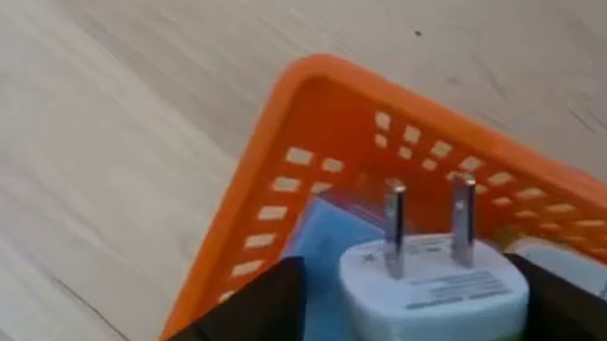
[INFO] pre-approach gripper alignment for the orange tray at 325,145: Left: 0.018 m, up: 0.023 m.
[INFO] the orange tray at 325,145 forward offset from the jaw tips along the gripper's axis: 0.019 m.
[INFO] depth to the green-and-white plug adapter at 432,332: 0.078 m.
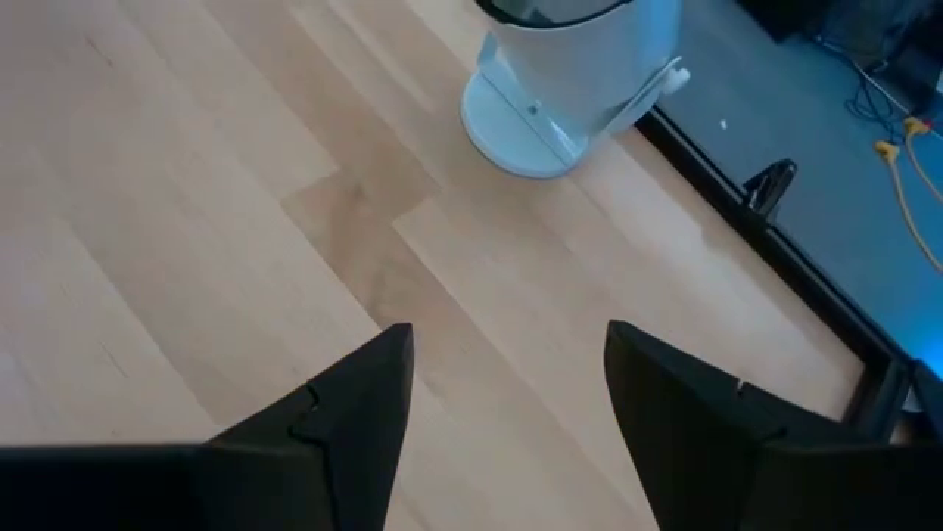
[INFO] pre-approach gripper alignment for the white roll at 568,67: Right: 0.041 m, up: 0.063 m.
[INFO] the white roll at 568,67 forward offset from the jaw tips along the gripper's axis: 0.175 m.
